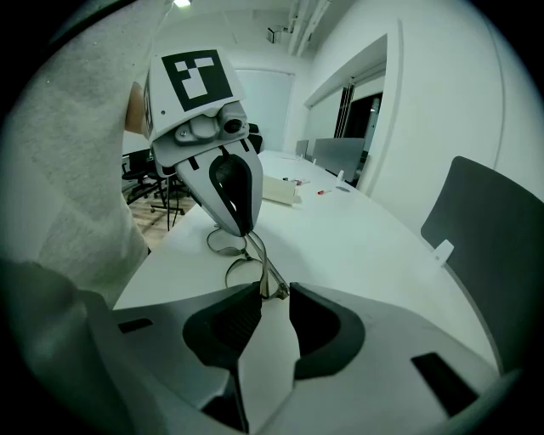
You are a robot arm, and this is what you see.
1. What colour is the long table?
The long table is white.
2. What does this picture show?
It shows two grippers with black fingertips at a pair of glasses on a white table in a bright room.
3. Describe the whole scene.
A gripper with black fingertips reaches over a long white table, where a pair of glasses lies at its tips. A second gripper, carrying a black-and-white square marker, also reaches toward the glasses from the left. Dark chairs stand around the table in a room with white walls.
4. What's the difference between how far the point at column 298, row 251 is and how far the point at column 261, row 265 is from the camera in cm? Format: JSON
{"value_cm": 2.8}
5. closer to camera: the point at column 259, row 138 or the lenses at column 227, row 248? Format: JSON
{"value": "lenses at column 227, row 248"}
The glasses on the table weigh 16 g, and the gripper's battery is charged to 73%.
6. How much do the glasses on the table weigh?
The glasses weigh 16 g.
